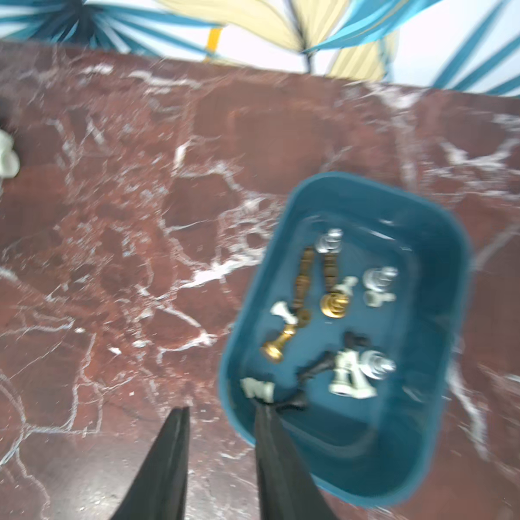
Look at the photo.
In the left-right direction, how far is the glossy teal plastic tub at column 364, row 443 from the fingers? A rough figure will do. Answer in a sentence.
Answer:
The lateral shift required before the jaws line up with the glossy teal plastic tub is 5 inches right.
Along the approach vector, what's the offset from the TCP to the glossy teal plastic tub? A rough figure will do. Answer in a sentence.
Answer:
Projected onto the approach axis, the distance from the fingertips to the glossy teal plastic tub comes to 4 inches.
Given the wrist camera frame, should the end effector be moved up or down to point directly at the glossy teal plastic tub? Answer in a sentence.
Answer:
In the camera picture, the jaws need to travel toward the glossy teal plastic tub by going down.
